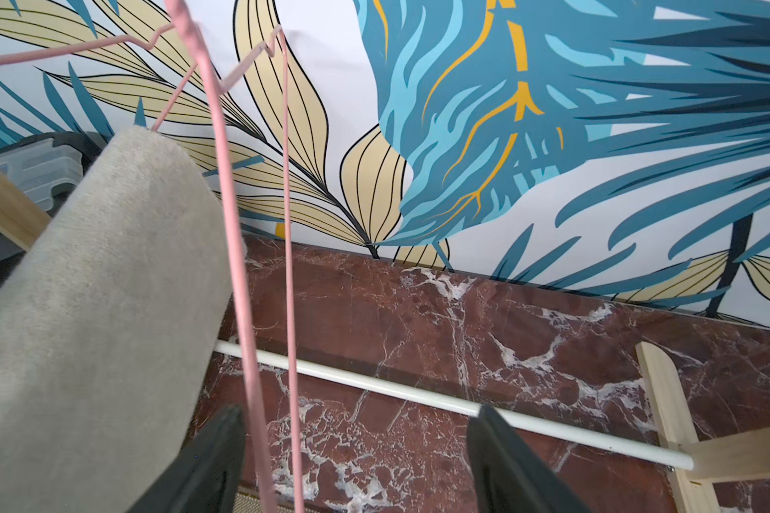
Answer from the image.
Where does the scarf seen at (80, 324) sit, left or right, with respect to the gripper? left
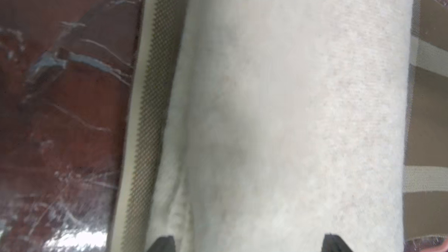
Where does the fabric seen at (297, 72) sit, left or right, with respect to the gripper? right
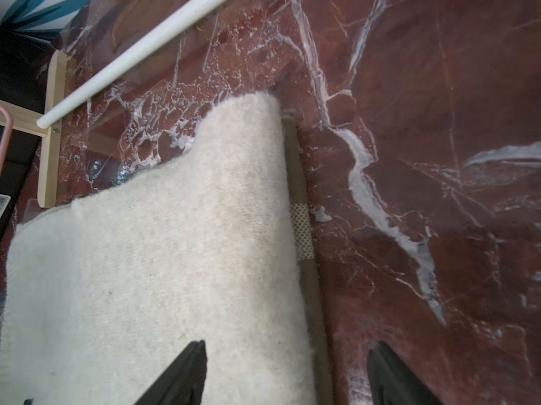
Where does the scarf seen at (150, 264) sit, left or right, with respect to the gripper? left
